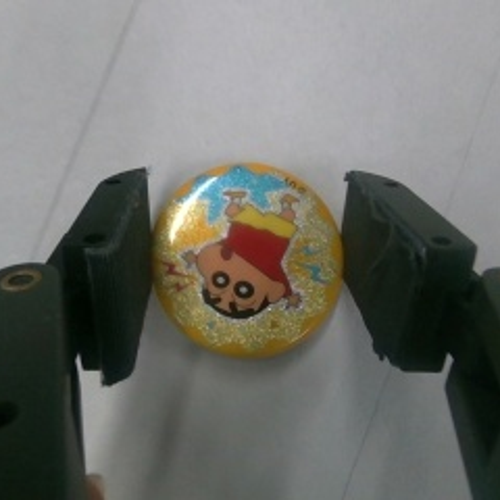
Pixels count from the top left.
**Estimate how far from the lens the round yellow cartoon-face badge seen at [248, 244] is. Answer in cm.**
9.5 cm.

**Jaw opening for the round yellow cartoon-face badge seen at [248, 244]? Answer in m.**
0.040 m.

